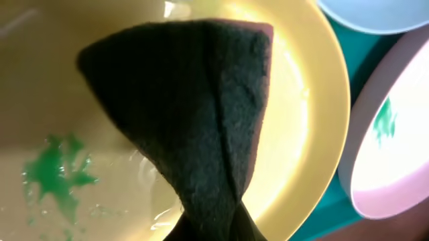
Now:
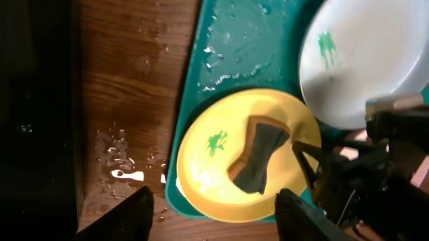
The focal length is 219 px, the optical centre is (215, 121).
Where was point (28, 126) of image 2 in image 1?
out of view
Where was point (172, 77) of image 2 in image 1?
out of view
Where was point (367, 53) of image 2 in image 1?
out of view
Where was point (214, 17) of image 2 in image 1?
out of view
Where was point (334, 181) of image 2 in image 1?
out of view
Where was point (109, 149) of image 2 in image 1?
out of view
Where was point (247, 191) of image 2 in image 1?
out of view
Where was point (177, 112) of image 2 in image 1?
out of view
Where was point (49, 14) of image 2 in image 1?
out of view
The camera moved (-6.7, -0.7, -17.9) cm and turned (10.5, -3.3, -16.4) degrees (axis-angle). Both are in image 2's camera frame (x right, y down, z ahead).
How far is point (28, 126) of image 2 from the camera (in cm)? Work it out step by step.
Same point in image 1: out of view, so can't triangulate
Depth by eye ≈ 22.4 cm
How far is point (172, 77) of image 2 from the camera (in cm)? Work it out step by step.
Same point in image 1: out of view, so can't triangulate
Depth by eye ≈ 23.9 cm
